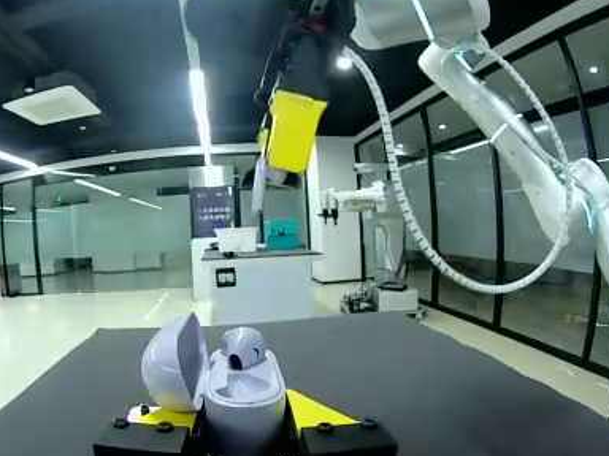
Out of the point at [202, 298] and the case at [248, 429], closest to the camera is the case at [248, 429].
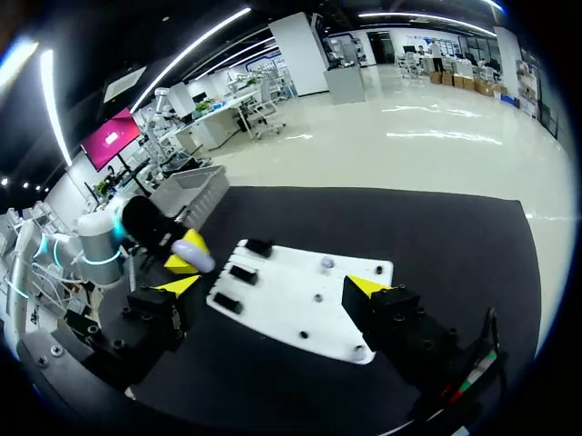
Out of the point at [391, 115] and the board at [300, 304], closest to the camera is the board at [300, 304].
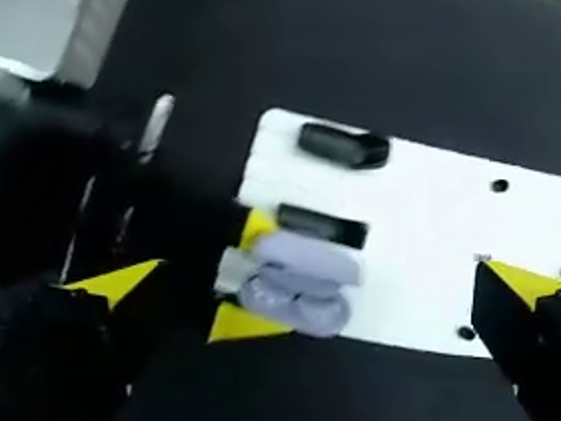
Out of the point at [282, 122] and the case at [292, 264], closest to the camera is the case at [292, 264].
